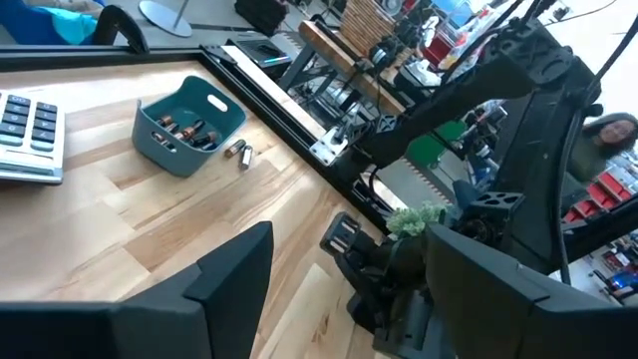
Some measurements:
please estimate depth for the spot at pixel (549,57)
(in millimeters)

333

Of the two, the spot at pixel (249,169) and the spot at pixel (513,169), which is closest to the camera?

spot at pixel (513,169)

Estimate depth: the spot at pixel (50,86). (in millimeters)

381

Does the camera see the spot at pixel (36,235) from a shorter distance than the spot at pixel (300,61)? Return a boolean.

true

